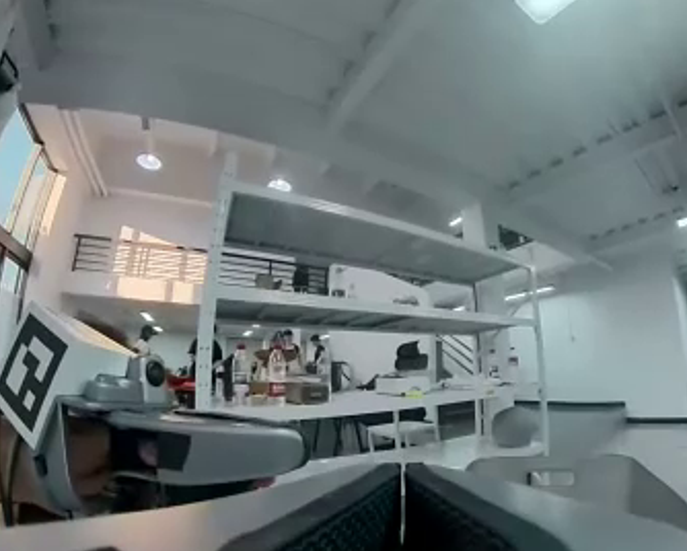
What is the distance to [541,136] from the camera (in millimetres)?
2209

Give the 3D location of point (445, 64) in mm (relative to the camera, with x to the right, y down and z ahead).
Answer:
(616, -1421, 1771)

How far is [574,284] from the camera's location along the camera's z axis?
195.43 inches

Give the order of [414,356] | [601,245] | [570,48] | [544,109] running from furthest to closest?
[601,245], [414,356], [544,109], [570,48]

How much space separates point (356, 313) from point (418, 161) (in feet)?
5.774

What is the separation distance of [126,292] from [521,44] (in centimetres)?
835.1

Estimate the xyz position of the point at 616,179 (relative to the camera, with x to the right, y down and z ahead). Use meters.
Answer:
(2.864, -1.135, 2.466)

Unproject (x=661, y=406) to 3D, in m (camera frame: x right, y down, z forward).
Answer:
(5.215, 2.096, 3.122)

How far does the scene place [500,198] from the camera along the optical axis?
295.7 centimetres

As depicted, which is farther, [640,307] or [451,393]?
[640,307]

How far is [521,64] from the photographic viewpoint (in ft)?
5.349

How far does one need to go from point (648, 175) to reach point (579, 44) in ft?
6.642

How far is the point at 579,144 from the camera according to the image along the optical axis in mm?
2173

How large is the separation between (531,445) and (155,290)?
798.1cm

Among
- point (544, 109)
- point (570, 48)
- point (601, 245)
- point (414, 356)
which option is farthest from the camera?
point (601, 245)

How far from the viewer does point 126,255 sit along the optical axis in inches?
274.84

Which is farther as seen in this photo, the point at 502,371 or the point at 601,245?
the point at 601,245

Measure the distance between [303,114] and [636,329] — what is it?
5973 mm

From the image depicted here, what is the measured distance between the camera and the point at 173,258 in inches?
291.21

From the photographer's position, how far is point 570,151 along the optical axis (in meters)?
2.264

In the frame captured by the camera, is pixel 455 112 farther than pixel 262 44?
Yes

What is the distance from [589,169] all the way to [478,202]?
1093mm

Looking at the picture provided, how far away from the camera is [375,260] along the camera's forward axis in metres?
2.083
